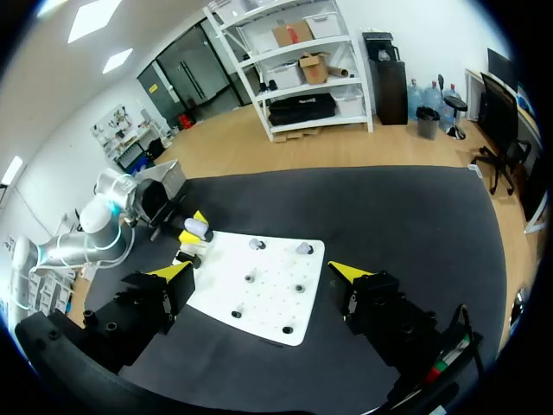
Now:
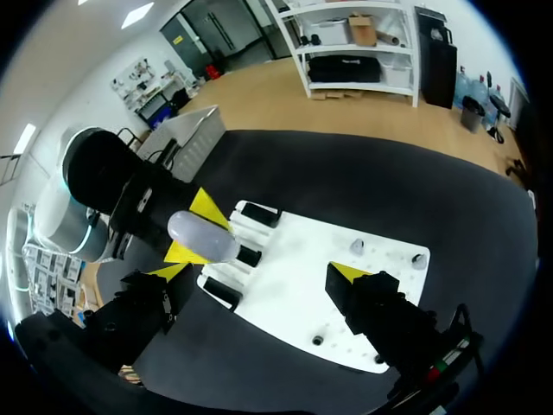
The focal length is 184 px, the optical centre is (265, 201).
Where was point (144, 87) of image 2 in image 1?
[122, 136]
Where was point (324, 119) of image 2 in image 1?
[285, 160]
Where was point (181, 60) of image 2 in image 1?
[156, 109]
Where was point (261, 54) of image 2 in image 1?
[229, 102]
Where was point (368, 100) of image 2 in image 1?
[326, 135]
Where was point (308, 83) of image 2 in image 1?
[269, 127]
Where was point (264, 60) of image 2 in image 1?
[232, 108]
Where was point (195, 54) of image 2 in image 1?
[169, 104]
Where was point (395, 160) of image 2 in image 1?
[301, 182]
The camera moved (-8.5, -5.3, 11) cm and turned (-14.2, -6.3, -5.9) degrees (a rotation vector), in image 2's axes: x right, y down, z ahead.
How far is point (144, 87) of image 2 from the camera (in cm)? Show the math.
In image 1: (122, 136)
Lens distortion: too large to triangulate
Estimated depth ≈ 293.4 cm
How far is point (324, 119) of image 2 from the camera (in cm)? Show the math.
In image 1: (285, 160)
Lens distortion: too large to triangulate
Estimated depth ≈ 144.7 cm
